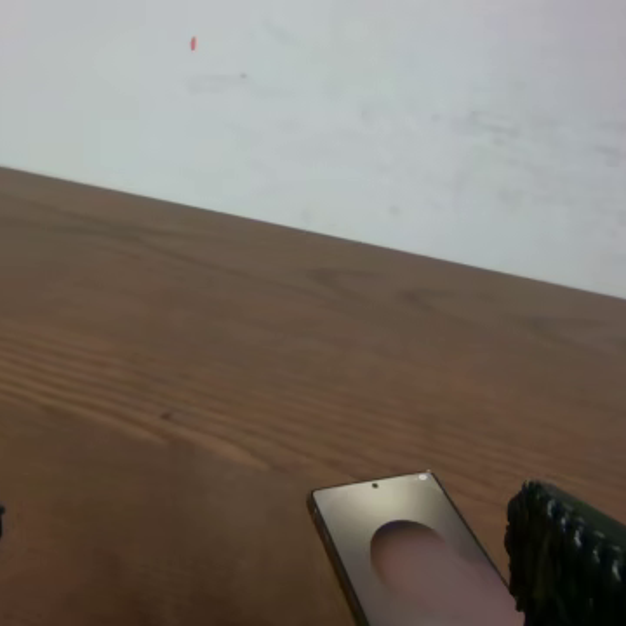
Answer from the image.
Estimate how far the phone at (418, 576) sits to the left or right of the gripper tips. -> For the phone at (418, 576): 7.8 centimetres right.
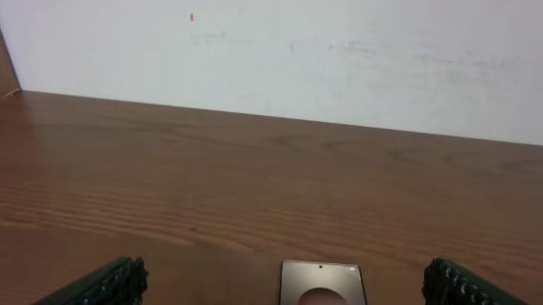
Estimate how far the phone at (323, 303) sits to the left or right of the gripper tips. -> For the phone at (323, 303): 3.3 centimetres right.
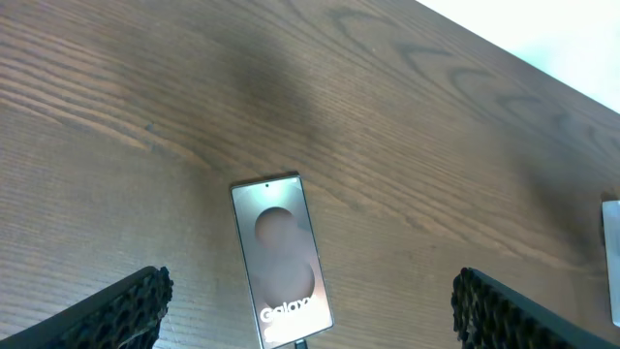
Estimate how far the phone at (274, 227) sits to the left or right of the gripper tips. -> For the phone at (274, 227): 3.9 centimetres left.
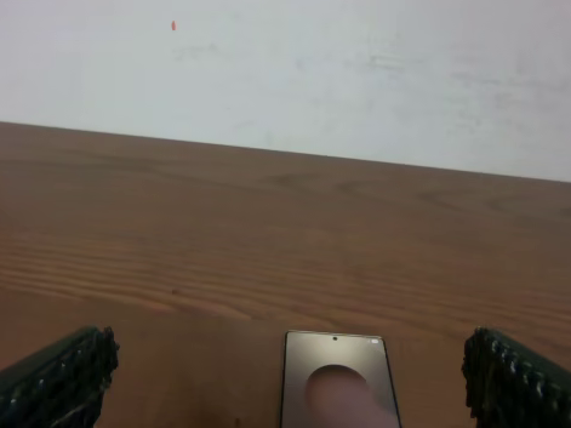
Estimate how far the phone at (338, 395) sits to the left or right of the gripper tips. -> For the phone at (338, 395): 3.2 centimetres right.
